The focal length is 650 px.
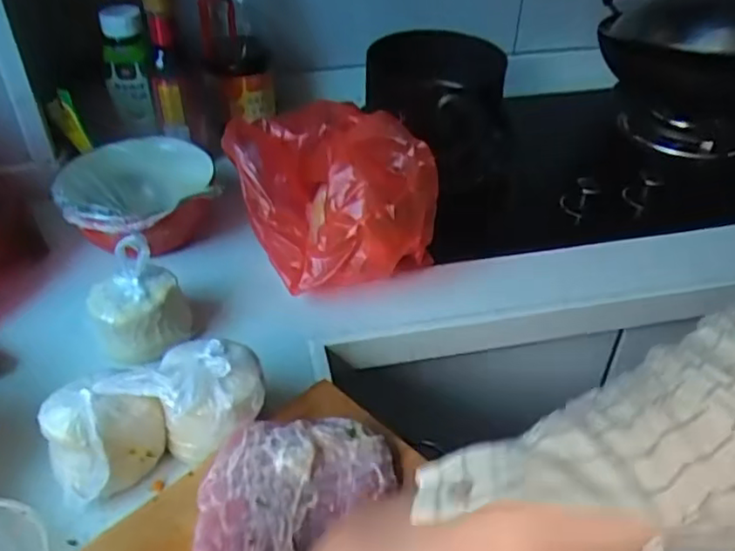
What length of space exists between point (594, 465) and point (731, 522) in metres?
0.059

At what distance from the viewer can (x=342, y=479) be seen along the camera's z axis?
1.575 ft

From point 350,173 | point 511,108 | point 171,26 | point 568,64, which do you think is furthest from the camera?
point 568,64

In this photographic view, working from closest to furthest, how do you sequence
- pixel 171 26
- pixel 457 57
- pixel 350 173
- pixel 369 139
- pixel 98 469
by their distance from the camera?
pixel 98 469, pixel 350 173, pixel 369 139, pixel 171 26, pixel 457 57

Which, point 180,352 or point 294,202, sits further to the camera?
point 294,202

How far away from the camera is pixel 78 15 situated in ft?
2.924

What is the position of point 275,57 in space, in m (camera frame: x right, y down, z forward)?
(-0.142, -0.337, 1.000)

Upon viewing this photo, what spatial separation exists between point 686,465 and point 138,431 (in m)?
0.394

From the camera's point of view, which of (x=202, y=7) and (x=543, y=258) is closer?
(x=543, y=258)

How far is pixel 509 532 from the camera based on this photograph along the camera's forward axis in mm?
293

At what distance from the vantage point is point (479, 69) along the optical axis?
35.69 inches

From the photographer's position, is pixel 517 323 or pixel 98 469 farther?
pixel 517 323

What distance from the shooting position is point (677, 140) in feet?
3.213

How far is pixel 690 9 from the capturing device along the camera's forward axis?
2.826ft

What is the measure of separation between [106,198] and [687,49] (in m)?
0.705

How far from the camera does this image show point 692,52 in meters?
0.791

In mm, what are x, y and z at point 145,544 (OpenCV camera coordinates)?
(-162, 196, 473)

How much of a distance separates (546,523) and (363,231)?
394mm

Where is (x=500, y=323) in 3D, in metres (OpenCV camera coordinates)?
(0.140, 0.050, 0.686)

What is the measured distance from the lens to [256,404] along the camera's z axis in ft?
1.684

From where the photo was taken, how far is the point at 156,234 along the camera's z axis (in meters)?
0.731

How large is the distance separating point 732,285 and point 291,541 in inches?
22.63

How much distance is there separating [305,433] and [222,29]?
649 mm
